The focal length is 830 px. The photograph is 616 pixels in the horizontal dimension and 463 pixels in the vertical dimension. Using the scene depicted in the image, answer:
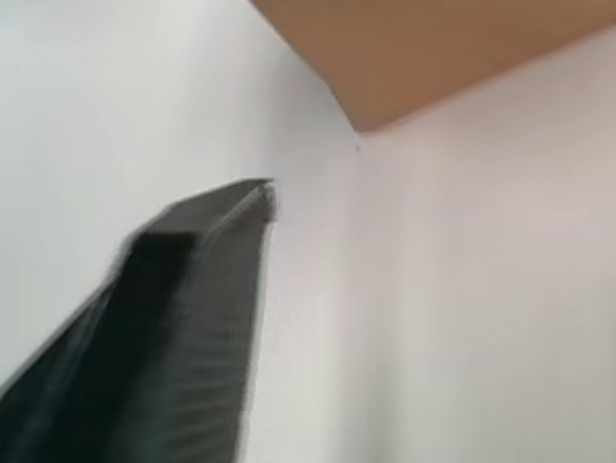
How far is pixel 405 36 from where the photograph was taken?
0.19 meters

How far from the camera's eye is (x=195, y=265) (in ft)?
0.25

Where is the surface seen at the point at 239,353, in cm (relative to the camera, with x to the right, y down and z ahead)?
(-0.7, 1.2, 8.9)

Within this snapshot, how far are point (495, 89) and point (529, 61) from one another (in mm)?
12

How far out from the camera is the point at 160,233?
0.262 feet

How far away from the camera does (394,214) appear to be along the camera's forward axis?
0.21m

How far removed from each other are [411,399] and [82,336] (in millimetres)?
120

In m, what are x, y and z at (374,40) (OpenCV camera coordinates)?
(0.015, -0.044, 0.185)

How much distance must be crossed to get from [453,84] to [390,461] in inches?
3.55

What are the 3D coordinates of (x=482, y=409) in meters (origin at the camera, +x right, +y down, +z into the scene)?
(0.036, 0.036, 0.171)

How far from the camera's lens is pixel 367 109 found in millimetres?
207

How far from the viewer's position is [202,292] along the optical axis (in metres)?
0.08

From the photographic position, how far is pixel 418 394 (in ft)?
0.59

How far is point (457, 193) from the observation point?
202mm

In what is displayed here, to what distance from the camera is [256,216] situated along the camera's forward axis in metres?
0.10
